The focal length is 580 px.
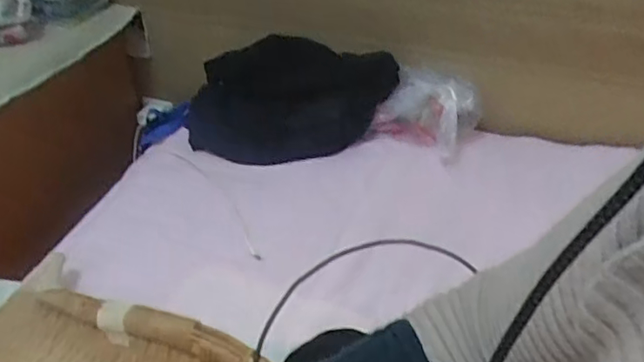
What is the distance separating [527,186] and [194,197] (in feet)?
1.85

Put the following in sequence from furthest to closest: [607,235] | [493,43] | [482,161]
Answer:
[493,43]
[482,161]
[607,235]

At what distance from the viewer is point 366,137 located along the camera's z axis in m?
1.08

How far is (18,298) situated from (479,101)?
81.0 centimetres

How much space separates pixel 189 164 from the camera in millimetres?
1003

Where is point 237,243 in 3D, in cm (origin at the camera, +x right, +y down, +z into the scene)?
(-12.8, 9.4, 87.9)

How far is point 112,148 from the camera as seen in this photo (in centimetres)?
122.8

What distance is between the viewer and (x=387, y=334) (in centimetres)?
39.9

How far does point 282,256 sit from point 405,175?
0.928ft

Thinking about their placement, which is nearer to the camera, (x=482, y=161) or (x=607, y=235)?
(x=607, y=235)

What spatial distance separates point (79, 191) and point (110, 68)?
254 millimetres

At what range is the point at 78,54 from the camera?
1.11 m

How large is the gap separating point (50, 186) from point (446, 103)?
754mm

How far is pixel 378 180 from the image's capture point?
3.266 feet

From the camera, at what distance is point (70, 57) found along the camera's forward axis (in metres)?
1.11

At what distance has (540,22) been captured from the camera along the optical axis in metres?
0.98

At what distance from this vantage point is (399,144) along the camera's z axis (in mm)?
1070

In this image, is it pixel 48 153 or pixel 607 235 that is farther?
pixel 48 153

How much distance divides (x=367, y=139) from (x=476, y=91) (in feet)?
0.71

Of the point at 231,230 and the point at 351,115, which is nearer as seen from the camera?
the point at 231,230

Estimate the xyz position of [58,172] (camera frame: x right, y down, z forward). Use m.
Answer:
(-0.503, -0.016, 1.112)

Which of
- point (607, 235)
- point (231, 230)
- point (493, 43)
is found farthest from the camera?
point (493, 43)

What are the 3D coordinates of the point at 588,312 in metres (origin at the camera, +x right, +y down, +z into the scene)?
(0.111, 0.055, 0.242)
